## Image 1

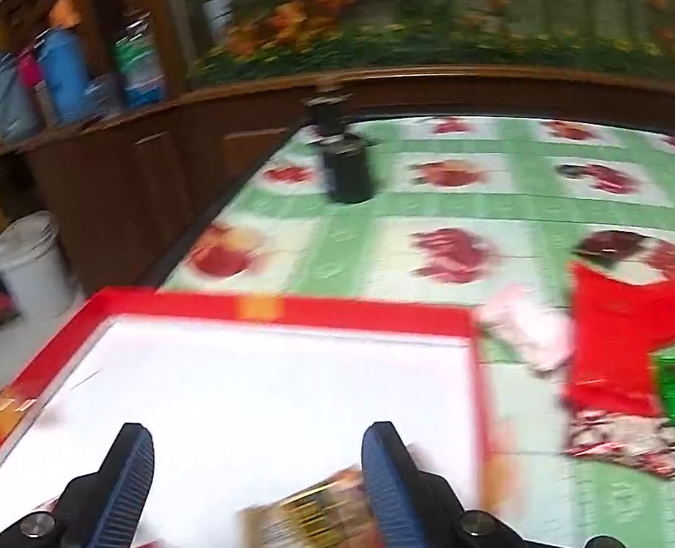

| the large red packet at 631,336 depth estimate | 0.25 m |
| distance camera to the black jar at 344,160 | 0.47 m |
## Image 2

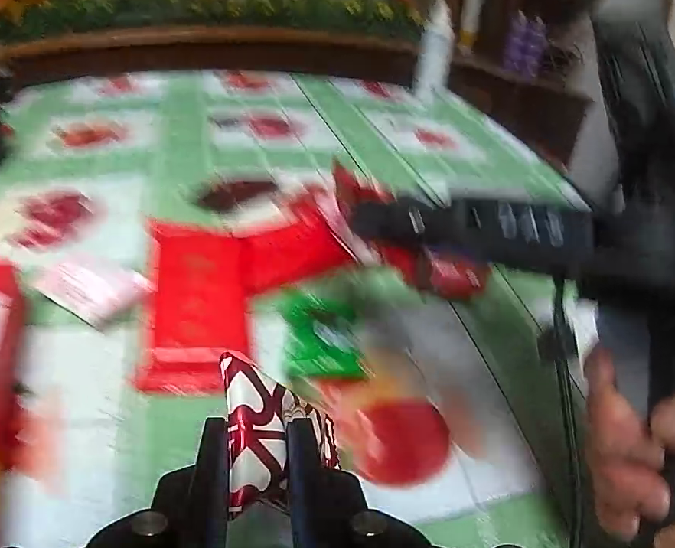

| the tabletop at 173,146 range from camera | 0.45 m |
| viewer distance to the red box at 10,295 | 0.20 m |
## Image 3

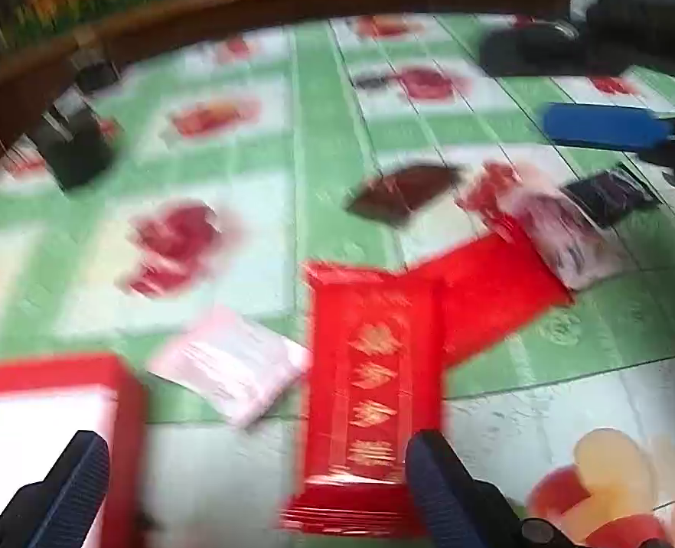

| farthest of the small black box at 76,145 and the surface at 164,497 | The small black box at 76,145 |
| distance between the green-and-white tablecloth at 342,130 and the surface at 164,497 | 0.29 m |
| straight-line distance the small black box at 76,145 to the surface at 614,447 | 0.41 m |
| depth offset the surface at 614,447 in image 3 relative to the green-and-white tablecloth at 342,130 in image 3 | -0.20 m |
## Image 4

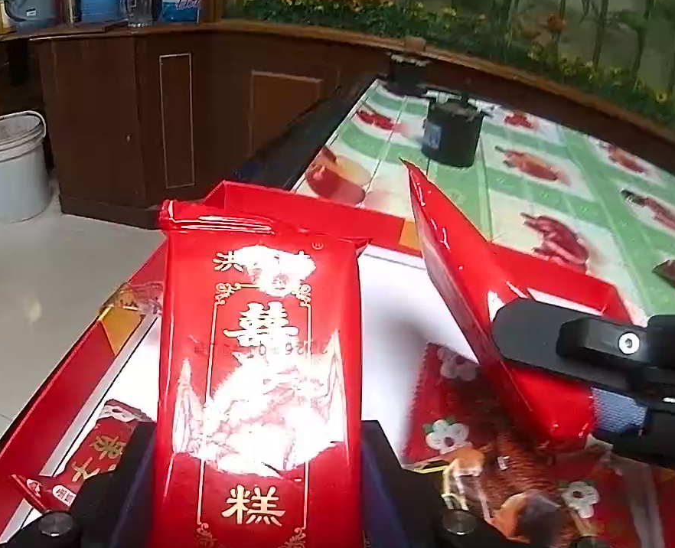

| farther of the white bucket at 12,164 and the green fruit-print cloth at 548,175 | The white bucket |
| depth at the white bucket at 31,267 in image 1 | 1.62 m |
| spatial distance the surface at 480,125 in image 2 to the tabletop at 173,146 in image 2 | 0.46 m |
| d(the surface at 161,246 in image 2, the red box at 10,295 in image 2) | 0.09 m |
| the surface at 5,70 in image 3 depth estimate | 1.04 m |
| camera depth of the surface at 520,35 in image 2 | 1.37 m |
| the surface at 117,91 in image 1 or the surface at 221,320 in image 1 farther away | The surface at 117,91 in image 1 |
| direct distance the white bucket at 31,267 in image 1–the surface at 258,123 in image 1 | 1.10 m |
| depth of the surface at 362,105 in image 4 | 0.57 m |
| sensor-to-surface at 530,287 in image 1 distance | 0.34 m |
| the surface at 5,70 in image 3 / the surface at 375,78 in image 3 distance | 1.23 m |
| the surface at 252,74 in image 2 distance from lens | 0.72 m |
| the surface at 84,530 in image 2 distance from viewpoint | 0.15 m |
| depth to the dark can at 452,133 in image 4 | 0.45 m |
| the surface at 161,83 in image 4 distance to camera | 1.34 m |
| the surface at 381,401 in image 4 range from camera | 0.20 m |
